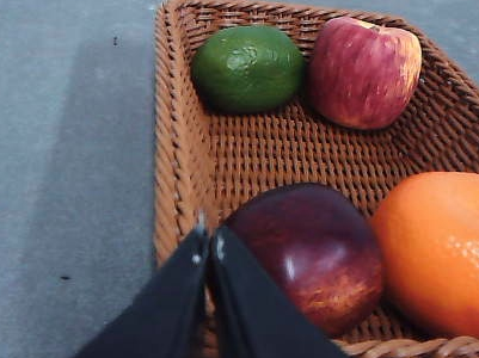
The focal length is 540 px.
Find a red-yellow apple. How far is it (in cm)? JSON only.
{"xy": [364, 66], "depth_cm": 33.3}
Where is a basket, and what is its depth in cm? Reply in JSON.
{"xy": [216, 159], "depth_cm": 32.6}
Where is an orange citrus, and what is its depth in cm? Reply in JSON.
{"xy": [474, 254], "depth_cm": 20.9}
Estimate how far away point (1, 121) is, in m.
0.348
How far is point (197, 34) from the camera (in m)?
0.394
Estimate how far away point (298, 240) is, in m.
0.197
